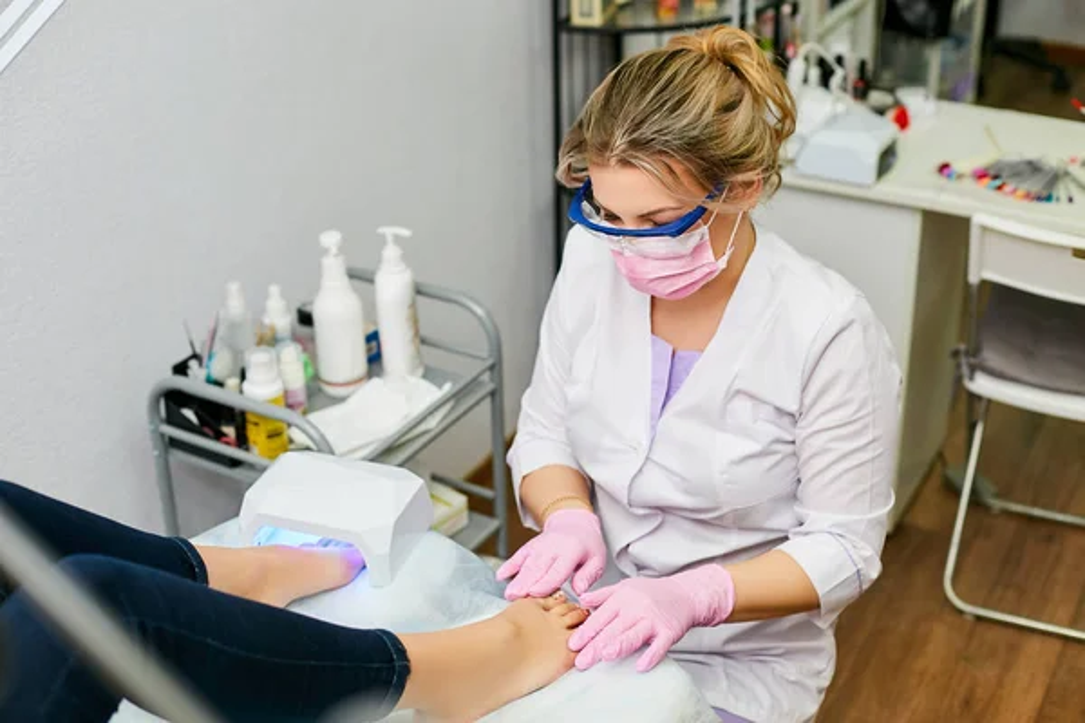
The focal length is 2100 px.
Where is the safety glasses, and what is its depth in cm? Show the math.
Pixel: (615, 232)
Endpoints: (570, 214), (700, 219)
Size in pixels = √((700 − 570)² + (219 − 214)²) = 130 px
Actual size ≈ 13.4 cm
Depth = focal length × actual size / size in pixels = 2100 × 13.4 / 130 = 216.5 cm
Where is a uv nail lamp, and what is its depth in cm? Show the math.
Pixel: (340, 508)
Endpoints: (246, 494), (431, 523)
Size in pixels = √((431 − 246)² + (523 − 494)²) = 187 px
Actual size ≈ 19.3 cm
Depth = focal length × actual size / size in pixels = 2100 × 19.3 / 187 = 216.7 cm
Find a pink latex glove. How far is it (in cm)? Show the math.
Pixel: (651, 615)
Endpoints: (570, 646), (733, 584)
Size in pixels = √((733 − 570)² + (646 − 584)²) = 174 px
Actual size ≈ 17.2 cm
Depth = focal length × actual size / size in pixels = 2100 × 17.2 / 174 = 207.6 cm
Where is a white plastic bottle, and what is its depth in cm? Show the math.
Pixel: (339, 324)
Endpoints: (331, 230), (344, 396)
Size in pixels = √((344 − 331)² + (396 − 230)²) = 167 px
Actual size ≈ 20.4 cm
Depth = focal length × actual size / size in pixels = 2100 × 20.4 / 167 = 256.5 cm
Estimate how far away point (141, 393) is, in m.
2.586
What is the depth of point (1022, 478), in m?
3.354
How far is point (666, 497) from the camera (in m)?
2.234
